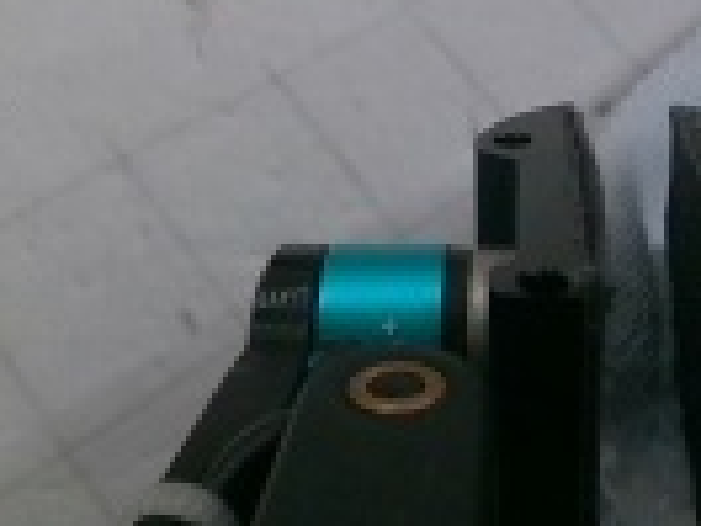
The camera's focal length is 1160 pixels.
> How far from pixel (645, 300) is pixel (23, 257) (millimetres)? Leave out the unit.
62
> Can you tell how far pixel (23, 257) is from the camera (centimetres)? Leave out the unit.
12.1
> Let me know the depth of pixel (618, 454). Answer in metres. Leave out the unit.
0.097
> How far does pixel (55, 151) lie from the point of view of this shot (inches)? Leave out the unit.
5.0
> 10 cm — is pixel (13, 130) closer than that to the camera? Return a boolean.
false
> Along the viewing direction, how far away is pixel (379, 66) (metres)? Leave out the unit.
0.136
